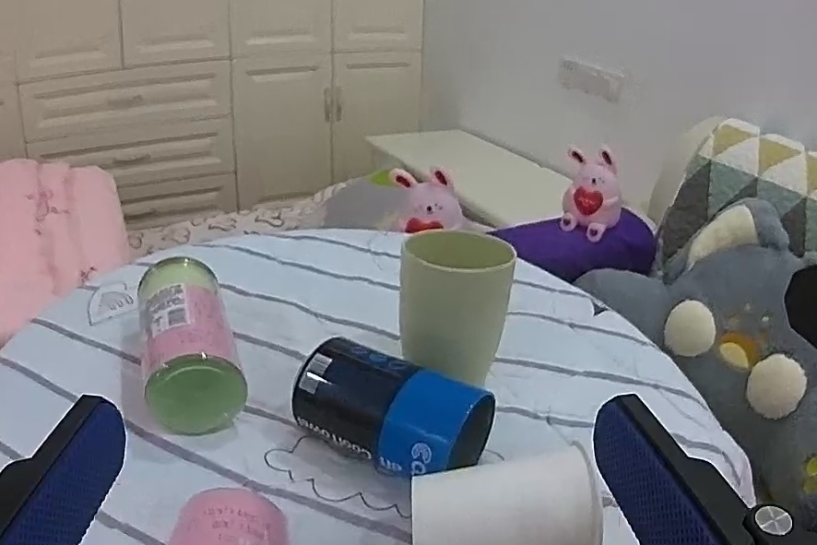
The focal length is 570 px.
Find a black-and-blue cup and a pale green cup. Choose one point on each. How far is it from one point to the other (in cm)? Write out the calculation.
Black-and-blue cup: at (392, 407), depth ≈ 29.9 cm
Pale green cup: at (456, 308), depth ≈ 35.2 cm
Difference across the image ≈ 6.5 cm
Depth difference = 35.2 - 29.9 = 5.3 cm
Distance = √(difference across the image² + depth difference²) = √(6.5² + 5.3²) = 8.4 cm
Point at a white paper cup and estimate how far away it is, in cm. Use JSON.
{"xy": [504, 515], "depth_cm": 22.8}
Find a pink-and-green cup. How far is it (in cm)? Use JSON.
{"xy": [189, 347], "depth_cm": 33.2}
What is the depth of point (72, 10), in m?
1.689
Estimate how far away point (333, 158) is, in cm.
229.6
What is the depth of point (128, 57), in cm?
183.7
